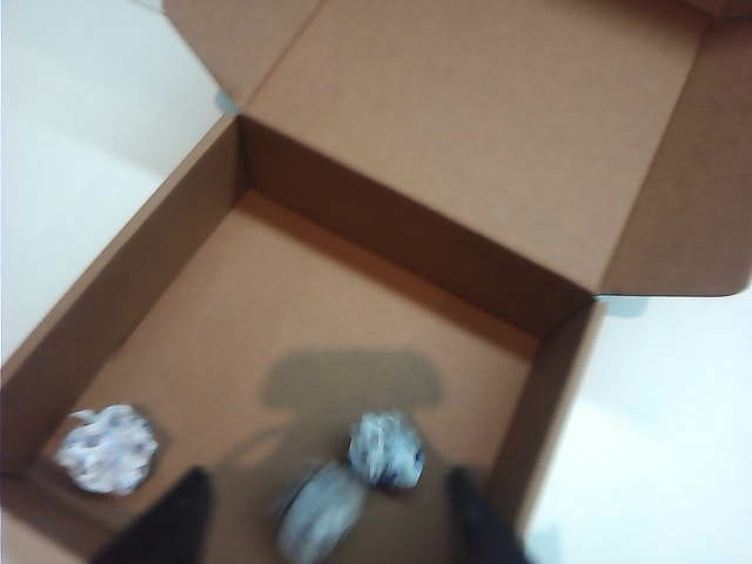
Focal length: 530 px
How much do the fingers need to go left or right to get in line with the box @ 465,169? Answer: I'd say 0.046 m to the right.
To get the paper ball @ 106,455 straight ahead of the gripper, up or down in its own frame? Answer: You'd move down.
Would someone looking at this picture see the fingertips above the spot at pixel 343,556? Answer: Yes.
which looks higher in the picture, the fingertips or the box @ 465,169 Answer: In the picture, the box @ 465,169 appears higher than the fingertips.
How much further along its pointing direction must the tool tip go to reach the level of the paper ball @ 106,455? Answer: 0.088 m.
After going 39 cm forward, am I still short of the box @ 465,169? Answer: No.
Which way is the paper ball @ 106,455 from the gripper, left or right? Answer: From what I can see, left.
